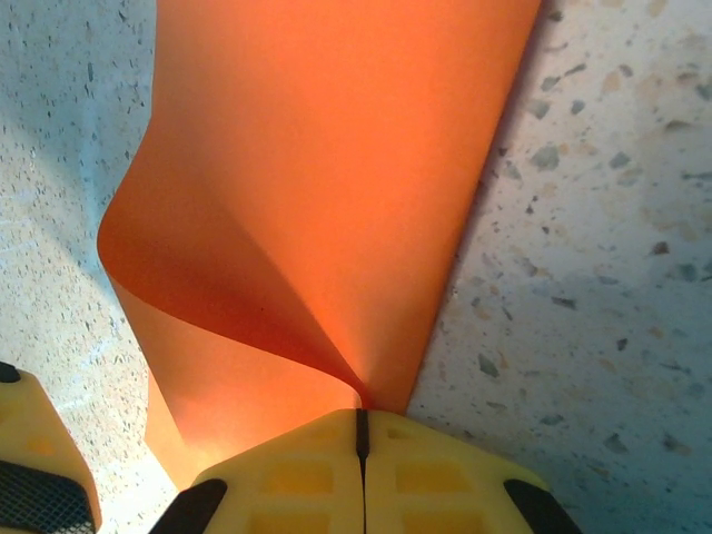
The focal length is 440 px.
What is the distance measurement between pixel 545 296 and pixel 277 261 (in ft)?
0.19

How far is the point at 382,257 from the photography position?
8.1cm

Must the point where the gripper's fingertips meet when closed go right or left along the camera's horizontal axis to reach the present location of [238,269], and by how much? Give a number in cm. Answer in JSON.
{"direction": "left", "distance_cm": 3.1}

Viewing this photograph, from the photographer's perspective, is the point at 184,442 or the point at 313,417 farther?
the point at 184,442

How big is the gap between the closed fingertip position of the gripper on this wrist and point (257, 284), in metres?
0.04

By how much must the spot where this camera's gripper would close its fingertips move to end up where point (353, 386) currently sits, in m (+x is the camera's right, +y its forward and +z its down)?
(-0.002, 0.001, -0.010)

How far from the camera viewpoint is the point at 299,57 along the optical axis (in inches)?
3.20

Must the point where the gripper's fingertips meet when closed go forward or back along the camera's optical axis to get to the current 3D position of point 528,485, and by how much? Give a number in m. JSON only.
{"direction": "back", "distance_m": 0.033}

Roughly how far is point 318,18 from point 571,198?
0.173ft

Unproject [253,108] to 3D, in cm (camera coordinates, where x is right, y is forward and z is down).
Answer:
(-2.2, 9.2, -3.5)

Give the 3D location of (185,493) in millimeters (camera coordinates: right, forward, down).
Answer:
(-24, 59, 31)

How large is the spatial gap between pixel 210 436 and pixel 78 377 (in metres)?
0.11

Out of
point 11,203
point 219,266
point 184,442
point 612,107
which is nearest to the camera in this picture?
point 612,107

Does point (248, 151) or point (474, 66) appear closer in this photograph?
point (474, 66)

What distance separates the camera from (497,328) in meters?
0.07

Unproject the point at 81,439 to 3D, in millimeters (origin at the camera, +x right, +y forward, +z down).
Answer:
(-148, 231, 90)

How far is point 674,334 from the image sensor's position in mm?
57

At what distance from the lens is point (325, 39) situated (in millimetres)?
77

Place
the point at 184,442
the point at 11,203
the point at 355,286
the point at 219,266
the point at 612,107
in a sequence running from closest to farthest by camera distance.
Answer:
1. the point at 612,107
2. the point at 355,286
3. the point at 219,266
4. the point at 184,442
5. the point at 11,203

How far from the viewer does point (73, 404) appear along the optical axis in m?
0.23

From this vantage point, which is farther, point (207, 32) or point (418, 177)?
point (207, 32)

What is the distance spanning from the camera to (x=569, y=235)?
0.204 feet

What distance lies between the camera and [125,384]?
17.5 centimetres

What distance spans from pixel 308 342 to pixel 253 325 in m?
0.02

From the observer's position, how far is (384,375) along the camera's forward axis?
8.8 centimetres

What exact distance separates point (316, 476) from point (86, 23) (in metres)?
0.14

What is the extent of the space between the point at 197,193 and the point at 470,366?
0.263ft
